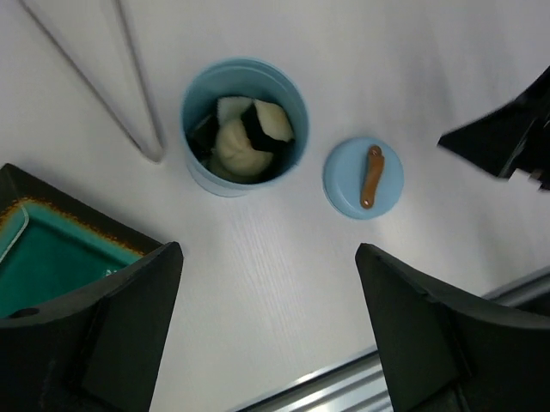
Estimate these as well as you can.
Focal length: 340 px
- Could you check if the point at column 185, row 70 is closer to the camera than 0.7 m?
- yes
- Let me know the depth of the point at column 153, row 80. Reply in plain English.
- 0.394 m from the camera.
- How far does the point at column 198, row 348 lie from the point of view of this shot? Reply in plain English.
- It's about 0.403 m away.
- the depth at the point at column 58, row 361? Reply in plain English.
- It's about 0.065 m away.
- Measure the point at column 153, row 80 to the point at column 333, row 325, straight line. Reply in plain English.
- Approximately 0.381 m.
